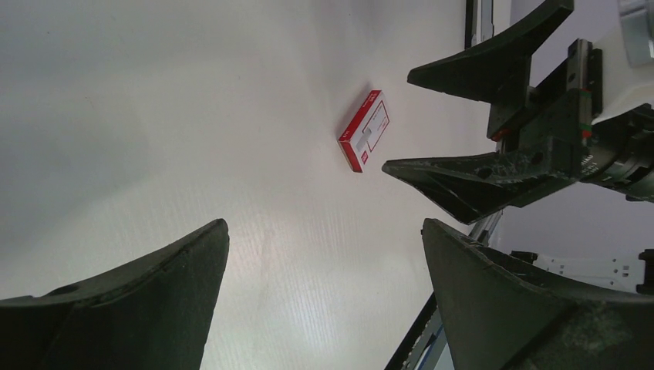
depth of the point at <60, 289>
roughly 3.0 inches
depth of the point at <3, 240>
roughly 4.8 inches
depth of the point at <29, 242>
roughly 5.1 inches
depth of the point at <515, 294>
roughly 3.0 inches
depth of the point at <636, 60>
roughly 6.6 inches
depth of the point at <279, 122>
roughly 8.8 inches
